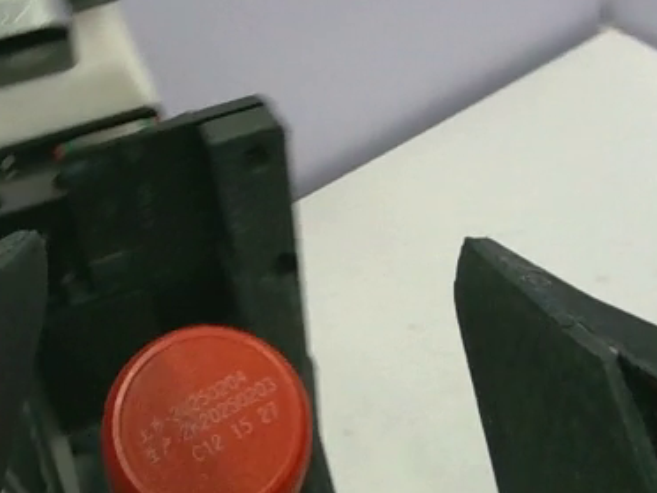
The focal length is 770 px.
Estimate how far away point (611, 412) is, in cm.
8.4
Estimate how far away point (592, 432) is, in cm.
8.8
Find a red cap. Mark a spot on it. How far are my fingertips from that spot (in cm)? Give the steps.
Where the fingertips would meet: pixel (248, 247), depth: about 14.9 cm
Red cap: pixel (211, 405), depth: about 14.3 cm
Ahead = object depth - fingertip depth = 14.3 - 14.9 = -0.6 cm
Right of the fingertips: about -0.7 cm
Down from the fingertips: about 2.9 cm
Total distance = sqrt(ahead^2 + right^2 + down^2) = sqrt((-0.6)^2 + (-0.7)^2 + 2.9^2) = 3.0 cm
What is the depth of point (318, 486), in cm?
19.8
